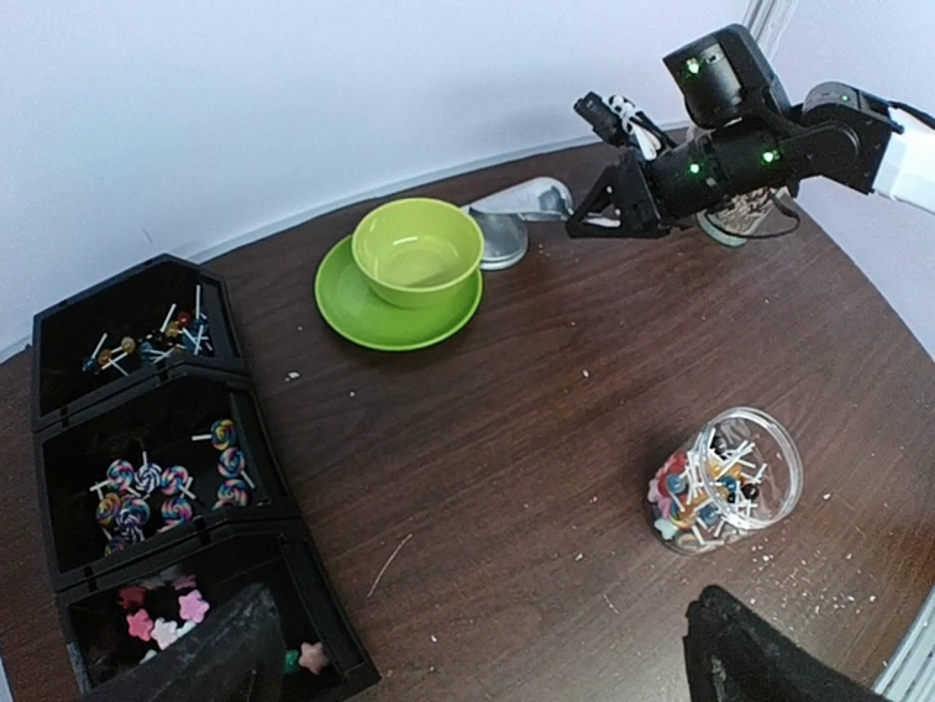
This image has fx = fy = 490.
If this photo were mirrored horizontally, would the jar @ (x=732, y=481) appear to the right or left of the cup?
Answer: left
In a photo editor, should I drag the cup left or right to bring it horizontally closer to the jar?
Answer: right
